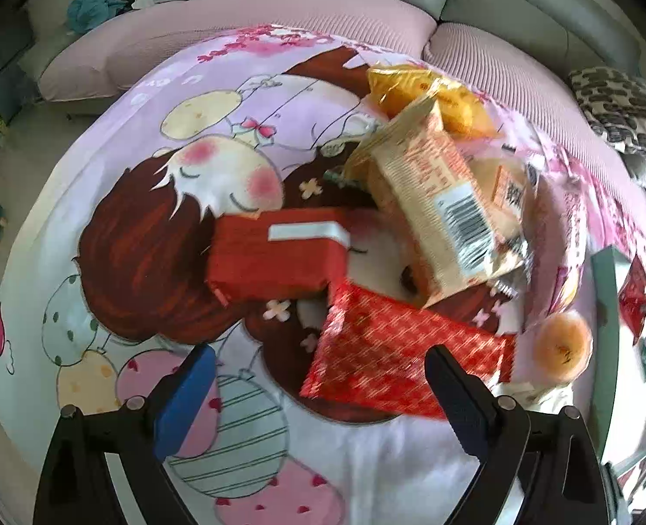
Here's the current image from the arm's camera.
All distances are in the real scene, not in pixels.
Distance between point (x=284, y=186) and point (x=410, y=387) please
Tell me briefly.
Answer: ~13.3 cm
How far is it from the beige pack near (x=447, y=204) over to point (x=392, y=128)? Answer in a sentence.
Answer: I'd say 4.6 cm.
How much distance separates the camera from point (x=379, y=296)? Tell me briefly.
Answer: About 13.0 cm from the camera.
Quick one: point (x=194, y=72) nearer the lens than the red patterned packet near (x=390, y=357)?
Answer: nope
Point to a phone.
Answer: I'd need a view that shows the phone, and this one doesn't.
